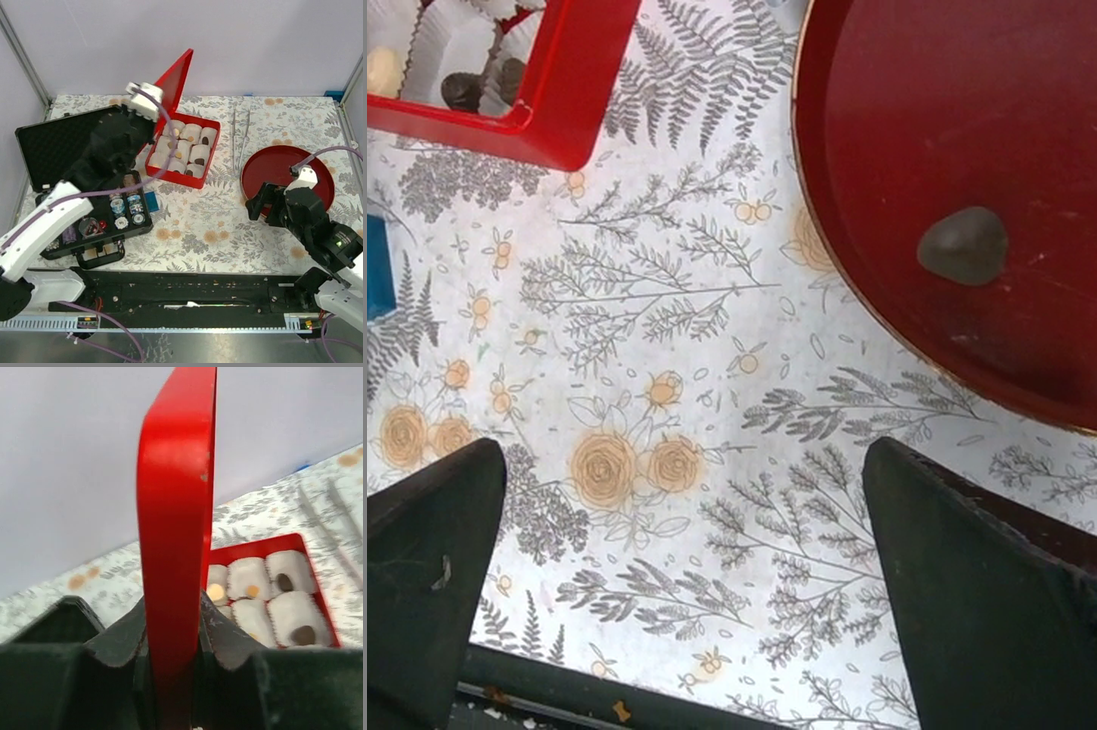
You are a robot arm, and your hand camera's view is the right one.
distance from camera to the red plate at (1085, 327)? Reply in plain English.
26.4 centimetres or so.

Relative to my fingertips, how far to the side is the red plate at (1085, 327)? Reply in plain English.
Maybe 16.2 centimetres right.

